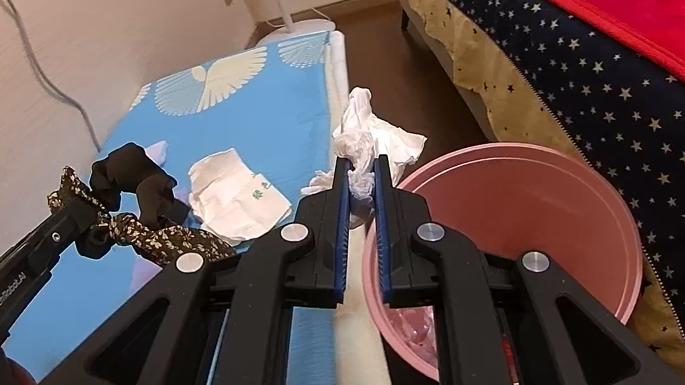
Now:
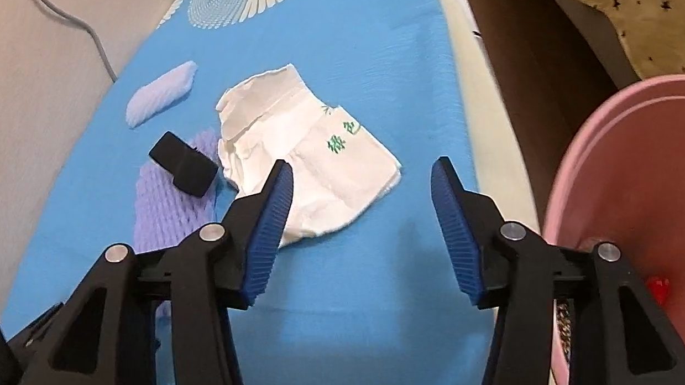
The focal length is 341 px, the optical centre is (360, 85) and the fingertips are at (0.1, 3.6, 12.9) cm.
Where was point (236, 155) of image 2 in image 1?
[200, 202]
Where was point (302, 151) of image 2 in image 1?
[239, 198]
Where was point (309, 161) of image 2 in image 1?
[243, 204]
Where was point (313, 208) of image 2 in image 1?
[244, 228]
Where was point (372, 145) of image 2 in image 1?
[277, 194]
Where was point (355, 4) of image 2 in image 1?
[276, 105]
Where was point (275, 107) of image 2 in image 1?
[223, 174]
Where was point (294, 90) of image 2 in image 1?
[235, 164]
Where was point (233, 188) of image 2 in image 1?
[198, 222]
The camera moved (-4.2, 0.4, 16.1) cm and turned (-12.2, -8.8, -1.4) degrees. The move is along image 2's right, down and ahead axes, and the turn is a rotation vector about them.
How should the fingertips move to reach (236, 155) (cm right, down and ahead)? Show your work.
Same point in image 1: (200, 202)
Lens distortion: too large to triangulate
Estimated depth ≈ 21.8 cm
Right of the camera ≈ -8.4 cm
Down from the camera ≈ 4.8 cm
From the fingertips = (right, down, depth) - fingertips = (-8.4, 4.8, 21.8) - (0.1, 3.6, 12.9) = (-8.5, 1.2, 8.9) cm
Between the fingers? no
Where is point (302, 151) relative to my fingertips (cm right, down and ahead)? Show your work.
Same point in image 1: (239, 198)
Lens distortion: too large to triangulate
Estimated depth ≈ 19.6 cm
Right of the camera = (x - centre x) * depth / focal length = (302 - 360) * 19.6 / 341 = -3.3 cm
Down from the camera = (y - centre y) * depth / focal length = (151 - 85) * 19.6 / 341 = 3.8 cm
From the fingertips = (right, down, depth) - fingertips = (-3.3, 3.8, 19.6) - (0.1, 3.6, 12.9) = (-3.4, 0.2, 6.7) cm
Between the fingers? no
